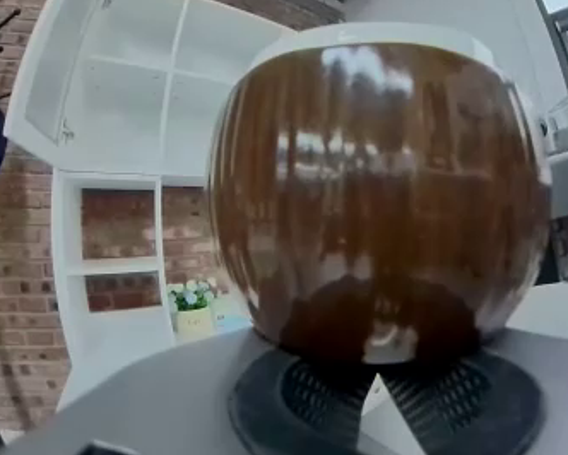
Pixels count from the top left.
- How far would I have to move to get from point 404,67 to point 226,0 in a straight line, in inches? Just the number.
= 62.2
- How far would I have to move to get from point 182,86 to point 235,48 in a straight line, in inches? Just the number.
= 15.9
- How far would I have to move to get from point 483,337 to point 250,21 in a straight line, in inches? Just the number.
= 46.7
